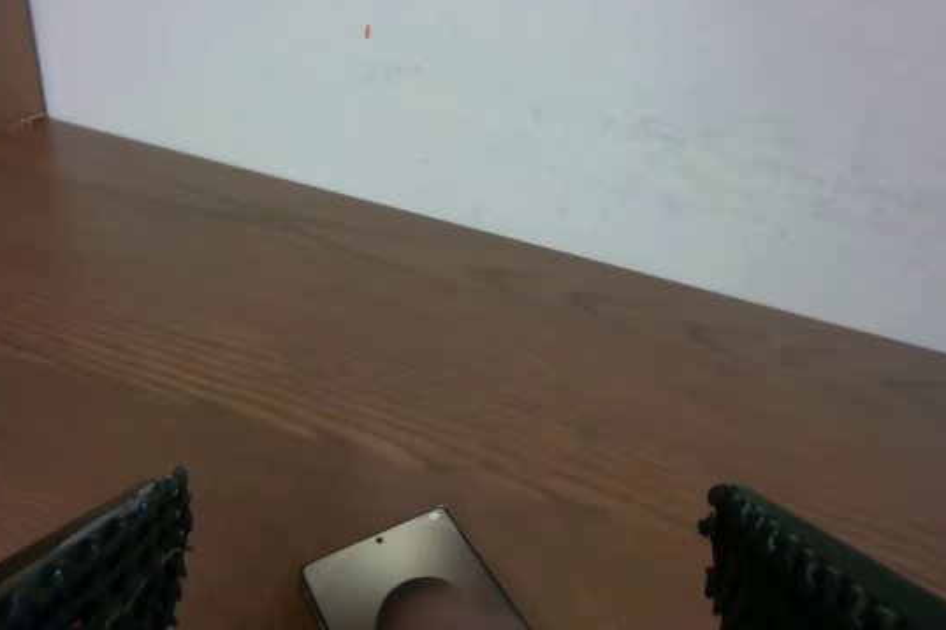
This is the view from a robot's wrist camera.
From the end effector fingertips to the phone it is 179 mm.
